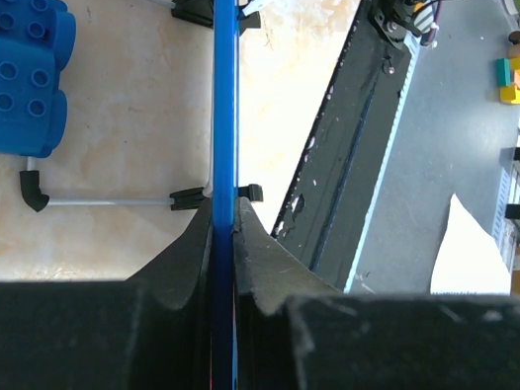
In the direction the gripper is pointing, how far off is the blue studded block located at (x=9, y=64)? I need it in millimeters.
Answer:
Looks like 92 millimeters.
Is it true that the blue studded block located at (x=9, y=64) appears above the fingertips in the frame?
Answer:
Yes.
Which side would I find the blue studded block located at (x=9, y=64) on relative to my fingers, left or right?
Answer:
Left, no doubt.
